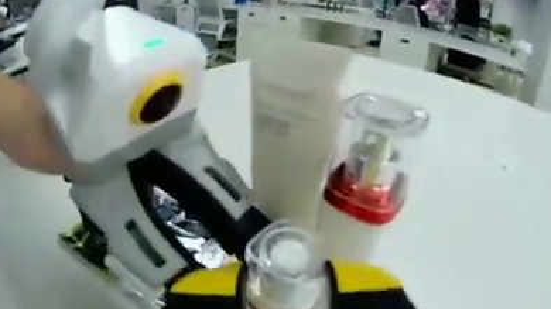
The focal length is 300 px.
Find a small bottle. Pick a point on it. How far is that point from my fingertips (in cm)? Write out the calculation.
Where the fingertips would meet: pixel (312, 252), depth ~ 12.8 cm
Small bottle: pixel (365, 195), depth ~ 12.9 cm
Forward = object depth - fingertip depth = 12.9 - 12.8 = 0.1 cm
Right of the fingertips ~ 2.3 cm
Down from the fingertips ~ -2.6 cm
Total distance = sqrt(forward**2 + right**2 + down**2) = sqrt(0.1**2 + 2.3**2 + (-2.6)**2) = 3.5 cm
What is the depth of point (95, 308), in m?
0.17
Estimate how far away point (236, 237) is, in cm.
15.3
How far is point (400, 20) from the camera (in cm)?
325.5
